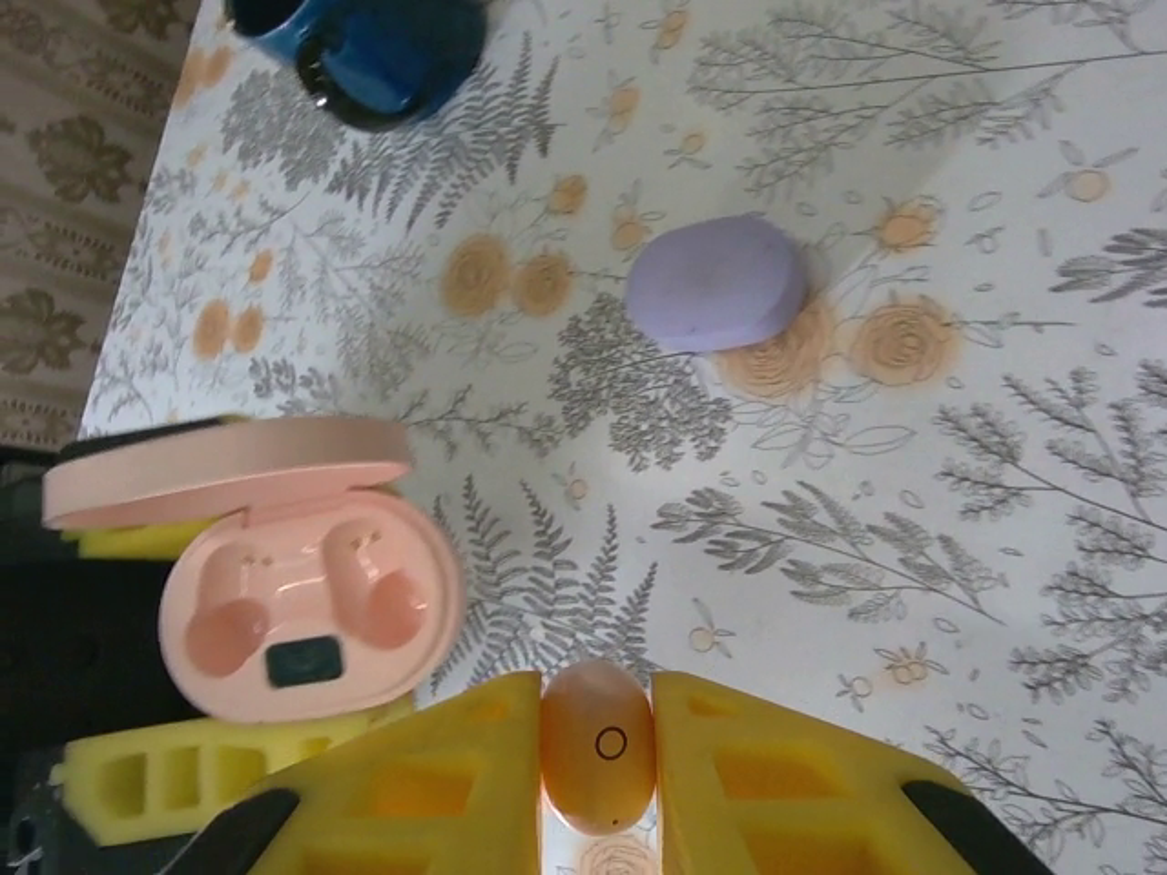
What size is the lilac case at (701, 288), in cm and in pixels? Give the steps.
Real span ≈ 6.1 cm
Endpoints: (626, 303), (807, 267)
Apparent span = √((807 - 626)² + (303 - 267)²) = 185 px
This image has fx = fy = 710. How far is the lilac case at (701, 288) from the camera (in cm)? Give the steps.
Depth = focal length · real span / apparent span = 710 · 6.1 / 185 = 23.4 cm
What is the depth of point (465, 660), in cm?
29.2
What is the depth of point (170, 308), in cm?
47.5
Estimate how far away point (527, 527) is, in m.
0.286
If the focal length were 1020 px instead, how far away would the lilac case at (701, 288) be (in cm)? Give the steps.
Depth = focal length · real span / apparent span = 1020 · 6.1 / 185 = 33.6 cm
